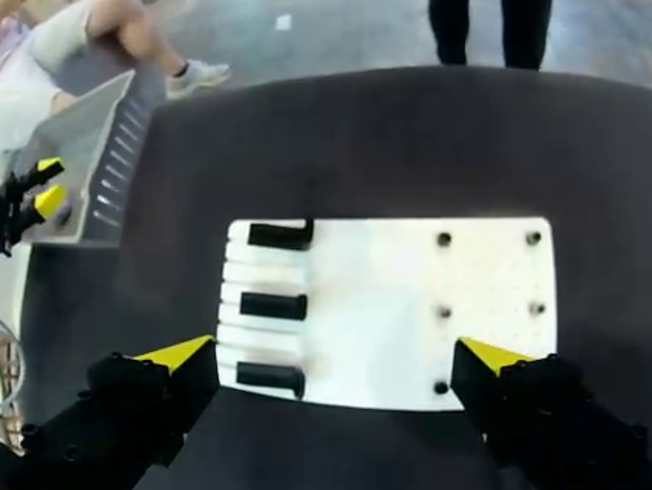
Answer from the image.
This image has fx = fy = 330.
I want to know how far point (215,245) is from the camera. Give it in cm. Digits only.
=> 31.4
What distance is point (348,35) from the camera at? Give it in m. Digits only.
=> 1.319
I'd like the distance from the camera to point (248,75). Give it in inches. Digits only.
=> 54.9
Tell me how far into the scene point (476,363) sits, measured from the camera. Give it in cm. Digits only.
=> 9.7
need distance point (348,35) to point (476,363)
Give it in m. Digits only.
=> 1.606
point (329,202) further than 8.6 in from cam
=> Yes.
